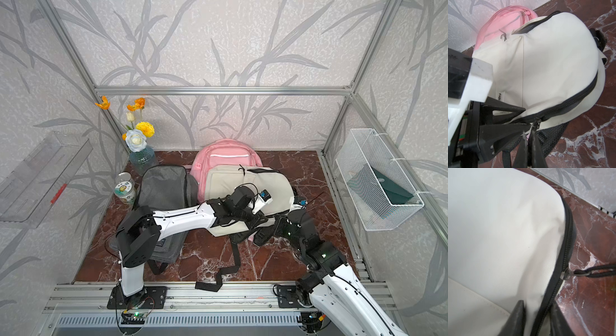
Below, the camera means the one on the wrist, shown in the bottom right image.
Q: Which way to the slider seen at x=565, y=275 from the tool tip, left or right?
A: Right for the slider seen at x=565, y=275.
